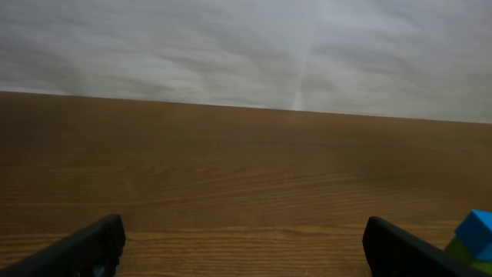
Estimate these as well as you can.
<question>What lateral offset separates the blue cube at (473, 231) from the gripper's fingertips? Give it in inches. Use a full sentence.</question>
<answer>Seen from the wrist camera, the blue cube at (473, 231) is offset from the fingertips by 7.5 in right.</answer>
<question>how far forward must the claw go to be level with the blue cube at (473, 231)
Give it in inches. Use a full sentence.</question>
<answer>In the pointing direction, the distance still to close between the jaws and the blue cube at (473, 231) is 3.3 in.</answer>
<question>Which way in the onboard image, up or down, gets the tool pointing at the blue cube at (473, 231)? Use a full sentence.</question>
<answer>As shown by the wrist cam, the gripper reaches the blue cube at (473, 231) in aim by moving down.</answer>
